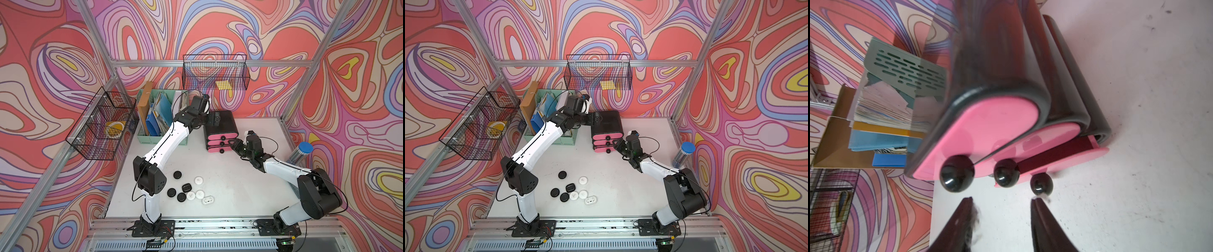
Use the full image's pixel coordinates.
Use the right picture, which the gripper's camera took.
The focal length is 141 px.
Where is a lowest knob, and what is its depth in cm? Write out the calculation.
Position in the image: (1041, 183)
Endpoints: (1030, 184), (1053, 184)
Apparent size = 1053 - 1030 = 23 px
Physical size ~ 2.9 cm
Depth = focal length * physical size / apparent size = 141 * 2.9 / 23 = 17.8 cm
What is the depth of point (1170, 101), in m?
0.14
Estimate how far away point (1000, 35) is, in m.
0.08
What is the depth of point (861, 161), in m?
0.42
